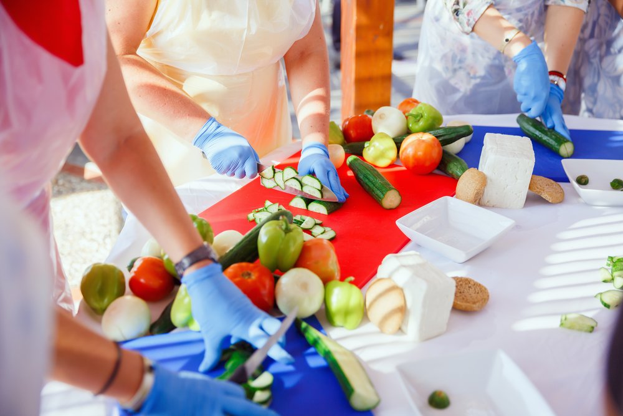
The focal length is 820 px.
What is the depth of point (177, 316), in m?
1.029
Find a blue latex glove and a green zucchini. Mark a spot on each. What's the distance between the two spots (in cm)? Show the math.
Blue latex glove: pixel (228, 315), depth: about 97.3 cm
Green zucchini: pixel (438, 133), depth: about 146.4 cm
Gap across the image: about 41.5 cm
Depth gap = 146.4 - 97.3 = 49.1 cm
Total distance = sqrt(gap across the image^2 + depth gap^2) = sqrt(41.5^2 + 49.1^2) = 64.3 cm
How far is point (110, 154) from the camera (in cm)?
103.5
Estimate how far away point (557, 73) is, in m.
1.640
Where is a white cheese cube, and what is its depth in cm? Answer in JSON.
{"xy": [420, 294], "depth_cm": 99.5}
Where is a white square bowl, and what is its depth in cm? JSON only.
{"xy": [454, 227], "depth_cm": 125.2}
